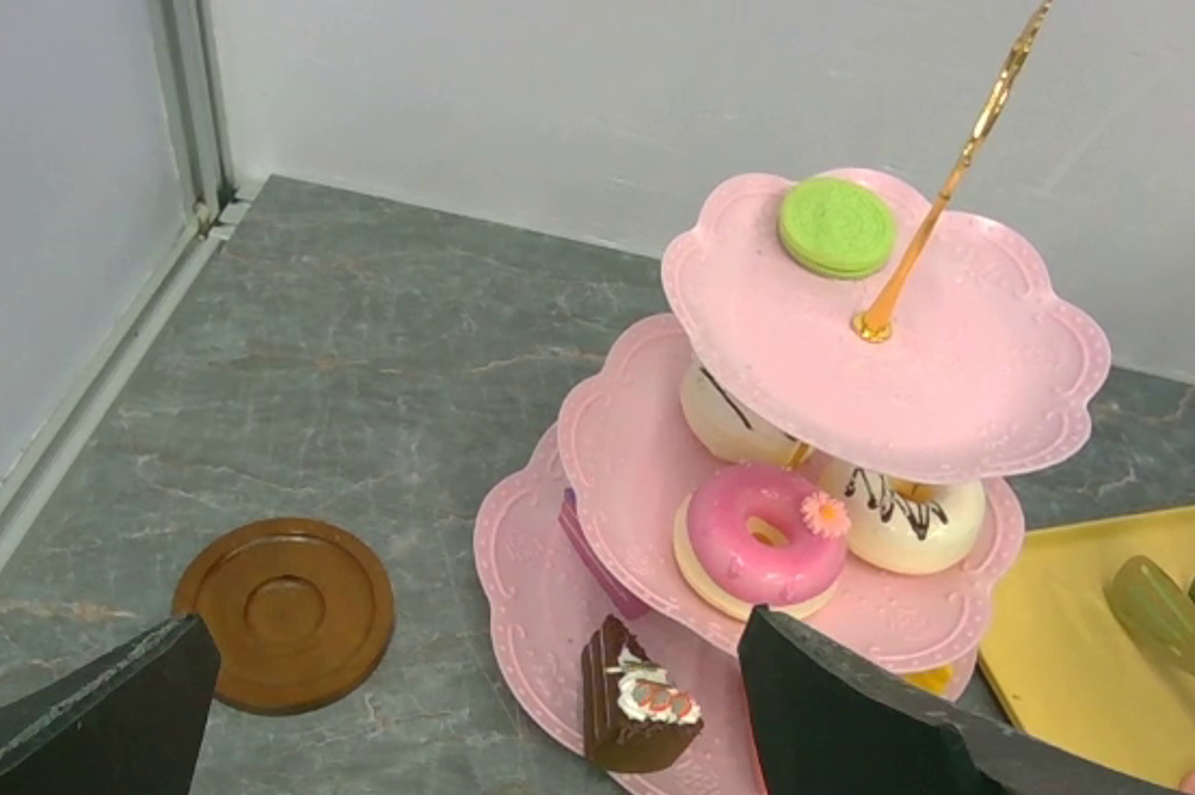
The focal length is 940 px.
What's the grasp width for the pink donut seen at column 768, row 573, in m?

0.05

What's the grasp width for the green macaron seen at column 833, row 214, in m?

0.04

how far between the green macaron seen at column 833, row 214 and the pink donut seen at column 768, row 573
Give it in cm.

14

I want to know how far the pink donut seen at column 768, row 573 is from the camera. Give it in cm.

36

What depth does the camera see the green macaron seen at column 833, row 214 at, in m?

0.35

